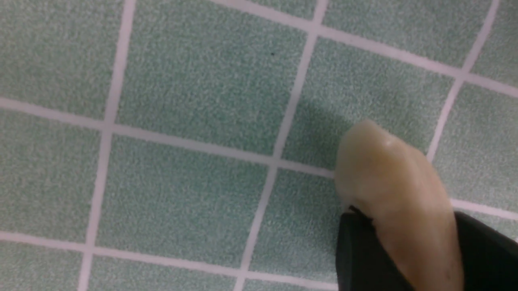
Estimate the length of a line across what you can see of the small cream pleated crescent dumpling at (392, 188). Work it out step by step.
True size: about 5.0 cm
Opposite edges: (346, 132), (463, 276)
Size in the image = sqrt((463 - 346)^2 + (276 - 132)^2) = 186 px
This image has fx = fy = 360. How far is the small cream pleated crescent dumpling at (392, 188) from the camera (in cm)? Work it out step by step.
Depth = focal length * true size / size in the image = 360 * 5.0 / 186 = 9.7 cm
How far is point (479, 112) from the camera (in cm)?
11.4
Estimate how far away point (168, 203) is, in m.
0.108
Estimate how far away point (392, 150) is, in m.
0.100
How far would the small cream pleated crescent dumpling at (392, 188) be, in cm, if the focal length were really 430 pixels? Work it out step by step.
Depth = focal length * true size / size in the image = 430 * 5.0 / 186 = 11.6 cm
